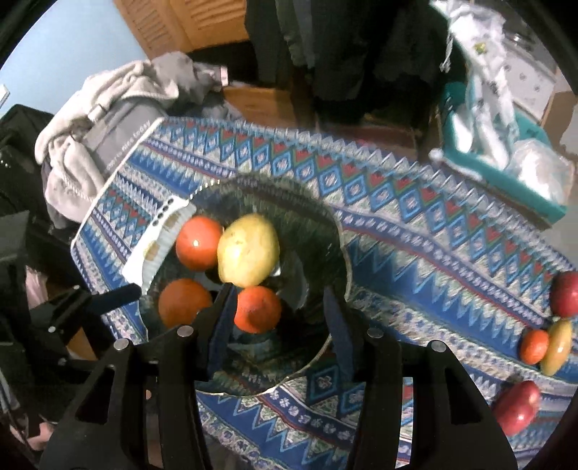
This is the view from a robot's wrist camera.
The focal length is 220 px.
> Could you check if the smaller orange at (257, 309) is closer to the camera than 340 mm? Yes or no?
Yes.
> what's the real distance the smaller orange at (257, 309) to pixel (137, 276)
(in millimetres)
~218 mm
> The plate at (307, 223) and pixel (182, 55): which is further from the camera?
The farther one is pixel (182, 55).
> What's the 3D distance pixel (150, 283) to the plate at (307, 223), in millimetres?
Approximately 234 mm.
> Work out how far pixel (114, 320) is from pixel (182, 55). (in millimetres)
Just about 831 mm.
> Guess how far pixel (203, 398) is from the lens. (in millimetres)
Roughly 188 mm.
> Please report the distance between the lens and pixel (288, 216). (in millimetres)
Estimated at 251 mm.
